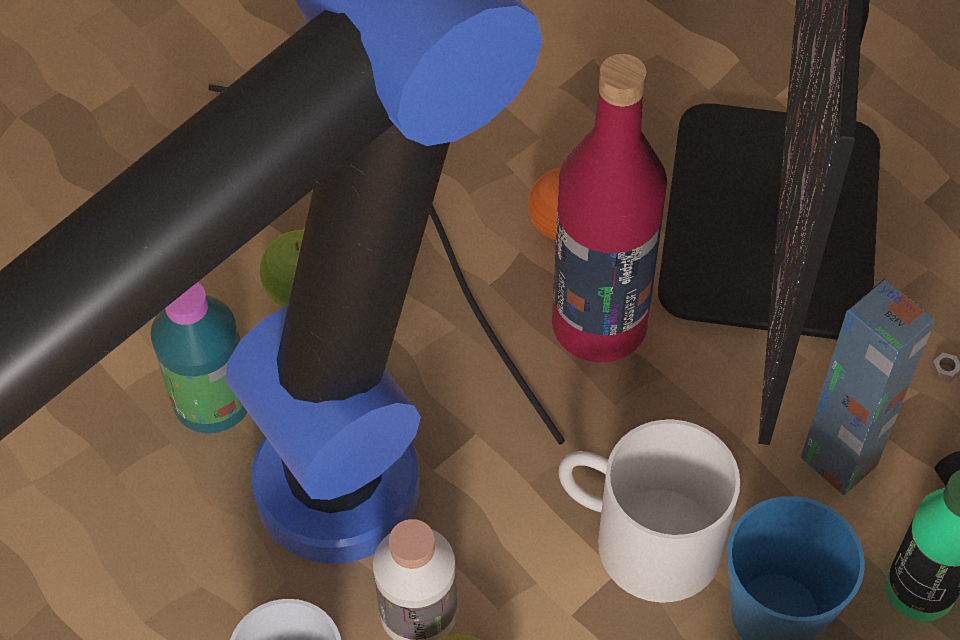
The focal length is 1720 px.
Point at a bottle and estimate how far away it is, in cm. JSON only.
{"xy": [608, 224], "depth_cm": 119.0}
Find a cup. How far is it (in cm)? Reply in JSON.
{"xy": [791, 569], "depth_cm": 123.3}
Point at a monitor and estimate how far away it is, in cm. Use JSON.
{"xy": [744, 203], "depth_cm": 141.5}
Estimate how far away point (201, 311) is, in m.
1.210
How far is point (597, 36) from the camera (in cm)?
152.8
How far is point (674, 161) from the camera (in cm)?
144.1
